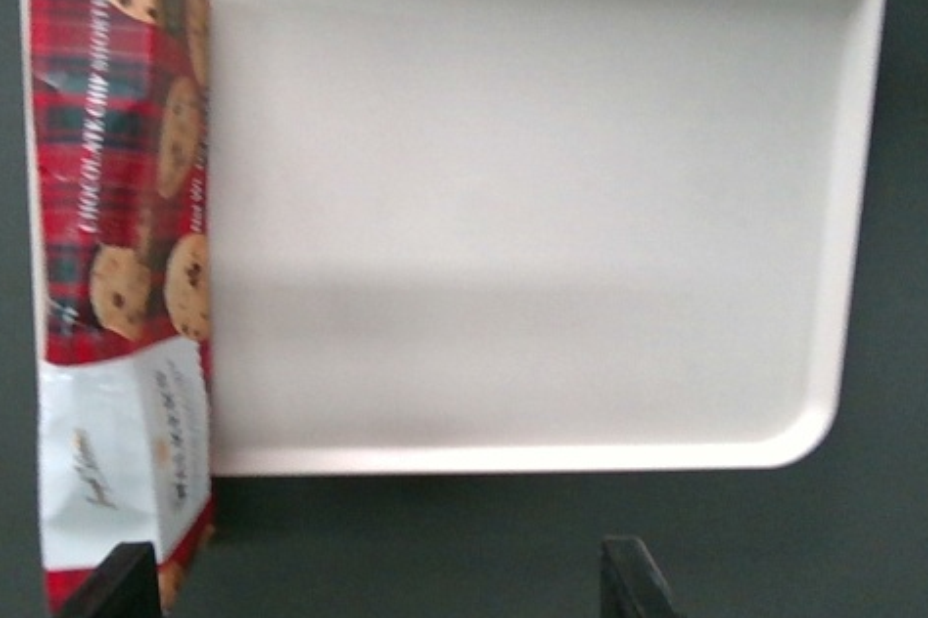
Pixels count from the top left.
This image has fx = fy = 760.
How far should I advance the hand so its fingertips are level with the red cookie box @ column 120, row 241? Roughly 8.9cm.
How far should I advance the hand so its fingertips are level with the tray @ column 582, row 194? Roughly 20.3cm.
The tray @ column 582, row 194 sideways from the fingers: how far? I'd say 8.4cm to the right.
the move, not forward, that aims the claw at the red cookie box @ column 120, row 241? Move 8.6cm to the left and 5.7cm up.
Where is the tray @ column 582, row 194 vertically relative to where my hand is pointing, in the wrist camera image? 6.9cm up.
